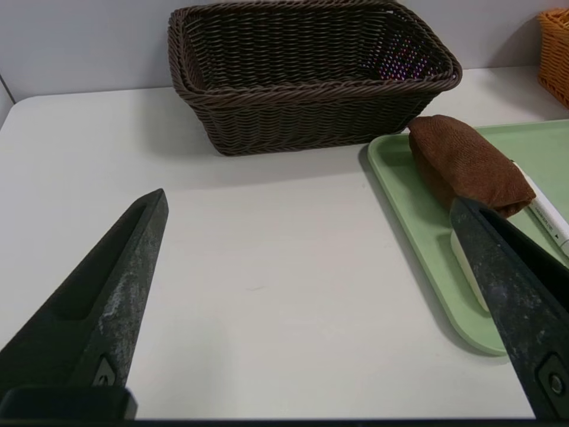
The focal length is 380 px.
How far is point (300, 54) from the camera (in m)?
0.515
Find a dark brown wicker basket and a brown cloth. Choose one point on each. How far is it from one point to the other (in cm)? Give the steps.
Dark brown wicker basket: at (304, 75), depth ≈ 53.5 cm
Brown cloth: at (464, 168), depth ≈ 35.1 cm
Difference in the image plane ≈ 20.5 cm
Depth difference = 53.5 - 35.1 = 18.4 cm
Straight-line distance = √(difference in the image plane² + depth difference²) = √(20.5² + 18.4²) = 27.5 cm
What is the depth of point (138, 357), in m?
0.287
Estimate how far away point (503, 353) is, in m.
0.290
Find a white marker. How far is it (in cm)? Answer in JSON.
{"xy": [554, 223], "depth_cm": 36.8}
